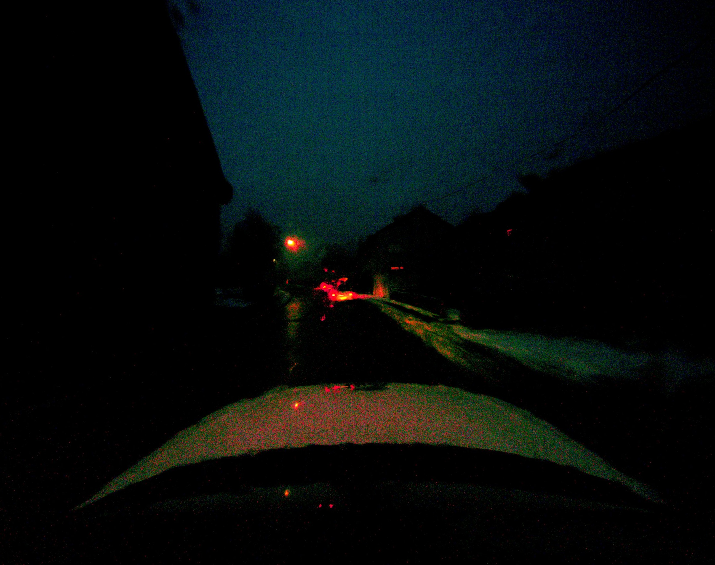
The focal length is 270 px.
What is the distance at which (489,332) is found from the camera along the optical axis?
7742 mm

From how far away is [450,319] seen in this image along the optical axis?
1040cm

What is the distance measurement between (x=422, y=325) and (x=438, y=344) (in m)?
2.26

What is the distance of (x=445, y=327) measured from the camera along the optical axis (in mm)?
8399

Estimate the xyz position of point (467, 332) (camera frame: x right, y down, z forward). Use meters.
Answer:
(2.89, 1.41, 7.34)

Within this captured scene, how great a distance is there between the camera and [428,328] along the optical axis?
26.9 ft

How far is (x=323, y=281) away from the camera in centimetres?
3221

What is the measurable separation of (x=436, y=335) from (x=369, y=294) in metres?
21.7

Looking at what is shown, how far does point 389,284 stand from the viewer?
23295 millimetres

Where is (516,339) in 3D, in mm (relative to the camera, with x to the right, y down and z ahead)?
(3929, 1484, 6832)

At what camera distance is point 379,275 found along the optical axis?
1033 inches

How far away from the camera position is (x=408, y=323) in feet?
30.9

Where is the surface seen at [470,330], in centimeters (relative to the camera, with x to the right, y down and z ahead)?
(308, 140, 761)

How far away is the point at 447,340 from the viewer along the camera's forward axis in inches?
255
